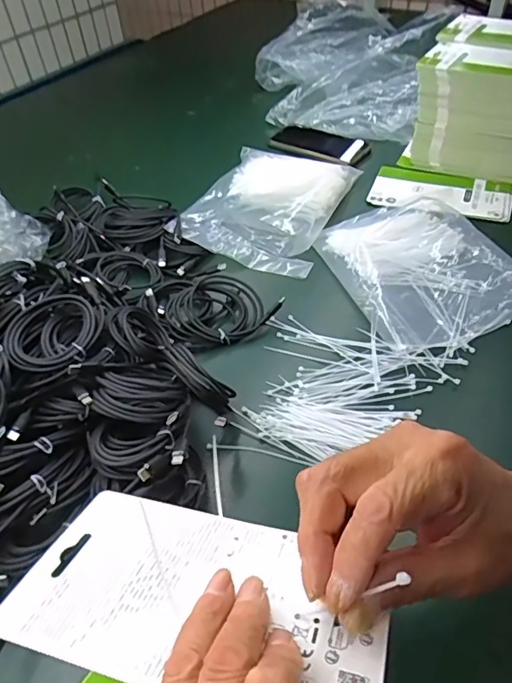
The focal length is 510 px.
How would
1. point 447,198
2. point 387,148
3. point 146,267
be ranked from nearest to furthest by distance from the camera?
point 146,267
point 447,198
point 387,148

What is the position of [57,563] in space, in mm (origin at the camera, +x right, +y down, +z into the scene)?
(-105, 118, 269)

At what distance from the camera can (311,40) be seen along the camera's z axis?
3.389ft

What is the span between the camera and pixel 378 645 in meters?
0.219

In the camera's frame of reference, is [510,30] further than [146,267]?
Yes

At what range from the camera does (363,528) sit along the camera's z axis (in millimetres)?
215

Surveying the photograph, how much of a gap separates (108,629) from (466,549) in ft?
0.550

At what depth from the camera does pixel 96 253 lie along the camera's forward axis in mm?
649

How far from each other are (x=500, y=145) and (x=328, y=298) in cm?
33.6

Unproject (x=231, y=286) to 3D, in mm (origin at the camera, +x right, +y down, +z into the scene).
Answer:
(-28, -63, 572)

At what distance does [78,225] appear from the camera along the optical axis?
67.8 cm

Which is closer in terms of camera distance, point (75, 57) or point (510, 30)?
point (510, 30)

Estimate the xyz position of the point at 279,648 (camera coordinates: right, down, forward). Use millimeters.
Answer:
(10, 127, 209)

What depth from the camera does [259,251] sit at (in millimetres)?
651

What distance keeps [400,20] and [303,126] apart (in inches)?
31.48

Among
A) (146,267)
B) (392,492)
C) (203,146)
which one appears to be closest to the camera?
(392,492)

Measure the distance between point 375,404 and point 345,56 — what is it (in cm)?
83.9

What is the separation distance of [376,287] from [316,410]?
0.177 metres

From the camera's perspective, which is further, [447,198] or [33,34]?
[33,34]

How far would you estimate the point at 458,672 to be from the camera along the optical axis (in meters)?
0.331

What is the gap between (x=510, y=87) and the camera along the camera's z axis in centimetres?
64.1

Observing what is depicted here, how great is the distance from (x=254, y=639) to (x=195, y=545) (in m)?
0.079

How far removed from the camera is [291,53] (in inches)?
39.16
